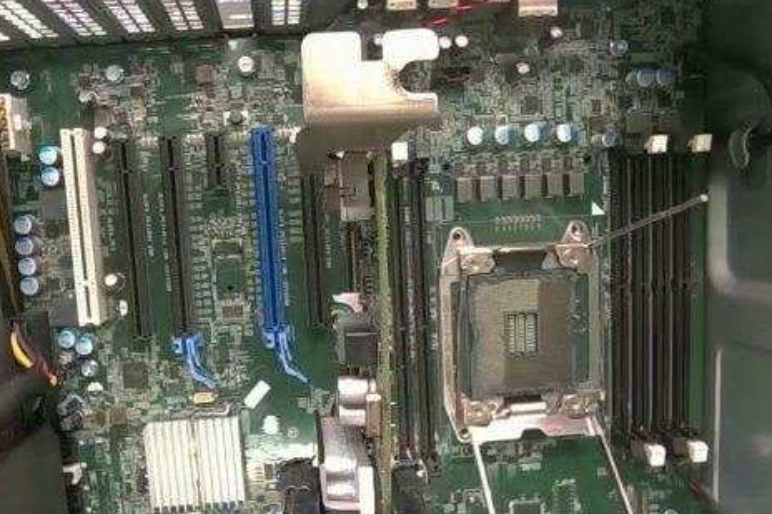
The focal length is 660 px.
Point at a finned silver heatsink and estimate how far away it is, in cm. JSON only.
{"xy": [193, 464], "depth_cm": 30.4}
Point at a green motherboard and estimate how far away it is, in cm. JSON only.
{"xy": [215, 315], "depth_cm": 30.3}
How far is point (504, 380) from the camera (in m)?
0.310
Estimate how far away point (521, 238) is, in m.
0.305
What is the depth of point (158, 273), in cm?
29.9
